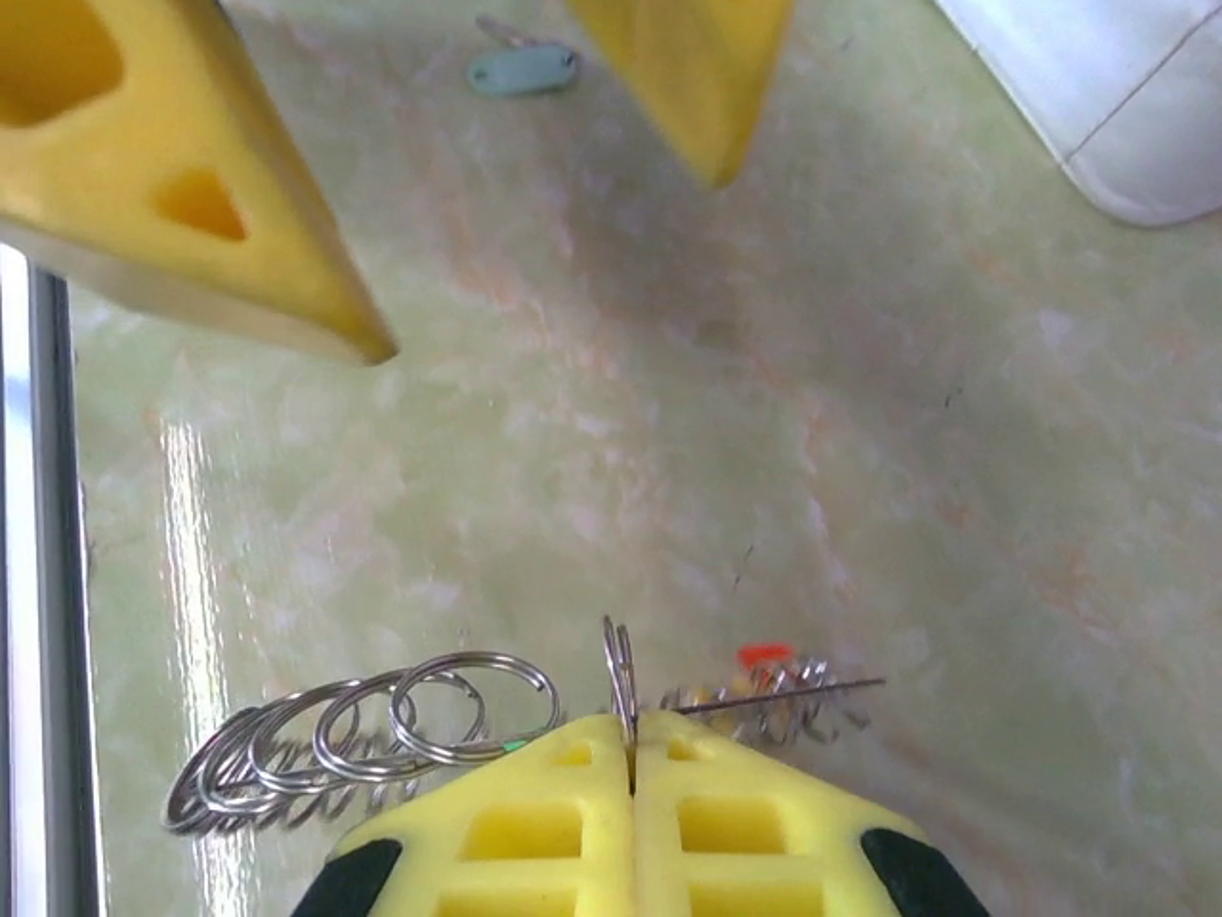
- For the pale teal key, the stationary target, which direction must the red key tag be moved horizontally in the image?
a) right
b) left
- b
- To reach the red key tag, which vertical direction in the picture must the pale teal key travel?
a) down
b) up
- a
